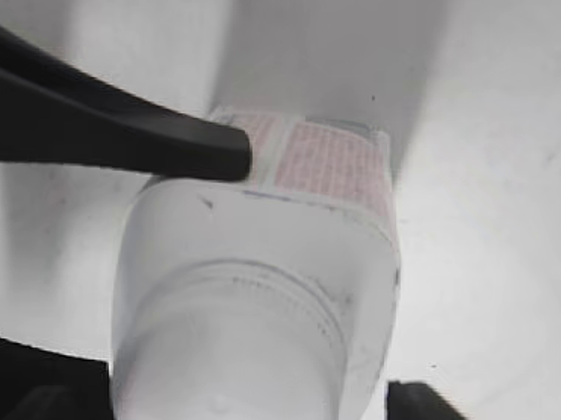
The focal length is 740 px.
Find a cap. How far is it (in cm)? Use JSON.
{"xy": [226, 405], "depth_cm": 11.9}
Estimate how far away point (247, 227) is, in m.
0.135
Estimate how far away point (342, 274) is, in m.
0.134
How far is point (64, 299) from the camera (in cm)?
26.4
